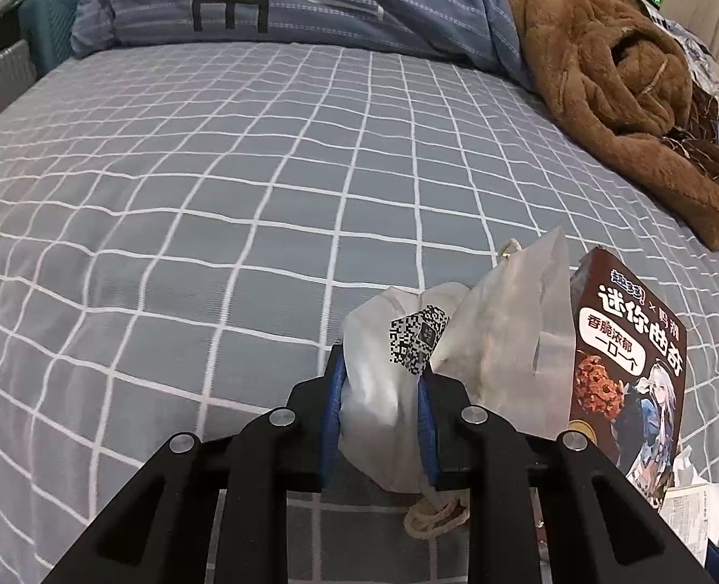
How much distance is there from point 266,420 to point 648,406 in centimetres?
15.1

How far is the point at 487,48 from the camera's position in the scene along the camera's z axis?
1.484ft

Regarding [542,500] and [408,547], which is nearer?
[542,500]

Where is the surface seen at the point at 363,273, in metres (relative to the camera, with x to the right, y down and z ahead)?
(0.002, -0.010, 0.179)

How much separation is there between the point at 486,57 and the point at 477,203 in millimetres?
454

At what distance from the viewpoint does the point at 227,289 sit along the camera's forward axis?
159mm

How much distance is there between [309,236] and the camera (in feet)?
0.621

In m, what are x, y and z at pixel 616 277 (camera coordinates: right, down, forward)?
(0.133, -0.006, 0.134)

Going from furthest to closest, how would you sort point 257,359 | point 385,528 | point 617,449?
point 257,359 → point 385,528 → point 617,449

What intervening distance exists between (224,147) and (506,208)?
0.768 ft

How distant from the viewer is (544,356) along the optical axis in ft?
0.285

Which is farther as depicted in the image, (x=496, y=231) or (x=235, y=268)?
(x=496, y=231)

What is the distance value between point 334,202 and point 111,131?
0.869 feet

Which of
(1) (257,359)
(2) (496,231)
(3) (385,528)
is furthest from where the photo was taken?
(2) (496,231)

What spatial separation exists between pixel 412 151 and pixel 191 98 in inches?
10.11

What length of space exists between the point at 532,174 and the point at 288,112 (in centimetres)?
25.5

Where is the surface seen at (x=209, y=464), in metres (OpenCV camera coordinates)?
(-0.037, 0.042, 0.067)

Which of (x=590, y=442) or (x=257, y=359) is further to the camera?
(x=257, y=359)

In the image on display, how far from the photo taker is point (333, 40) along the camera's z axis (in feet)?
1.472

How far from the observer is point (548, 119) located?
427mm

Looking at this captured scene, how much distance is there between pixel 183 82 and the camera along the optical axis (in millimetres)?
323

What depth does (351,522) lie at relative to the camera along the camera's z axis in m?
0.110

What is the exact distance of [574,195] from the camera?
0.286 meters
